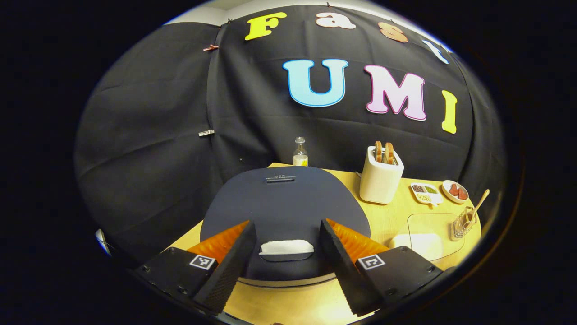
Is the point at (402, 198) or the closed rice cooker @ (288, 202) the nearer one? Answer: the closed rice cooker @ (288, 202)
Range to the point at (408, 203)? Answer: 15.2 in
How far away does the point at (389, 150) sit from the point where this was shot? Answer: 15.3 in
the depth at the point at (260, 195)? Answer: 8.3 in
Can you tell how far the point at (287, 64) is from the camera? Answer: 23.4 in
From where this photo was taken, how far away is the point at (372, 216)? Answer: 14.7 in
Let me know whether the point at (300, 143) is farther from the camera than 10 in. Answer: yes
